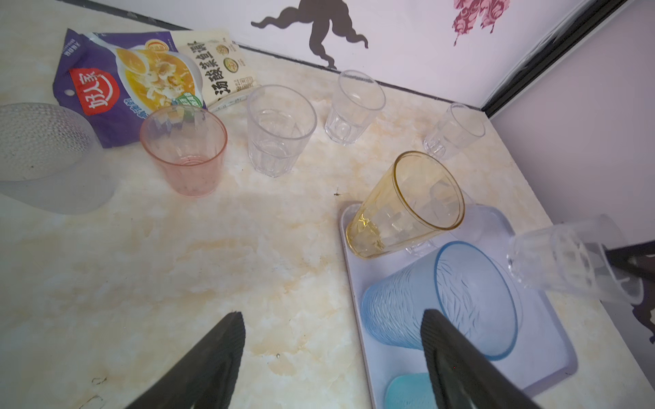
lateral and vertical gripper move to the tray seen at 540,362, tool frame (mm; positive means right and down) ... 318, 281
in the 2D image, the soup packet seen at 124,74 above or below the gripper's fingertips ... above
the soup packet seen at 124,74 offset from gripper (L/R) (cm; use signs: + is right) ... -27.0
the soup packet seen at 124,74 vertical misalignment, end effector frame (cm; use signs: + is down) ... -8.5
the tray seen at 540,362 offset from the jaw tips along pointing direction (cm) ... 13.7
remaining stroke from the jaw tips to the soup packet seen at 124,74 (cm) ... 27.8
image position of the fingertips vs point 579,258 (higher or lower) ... lower
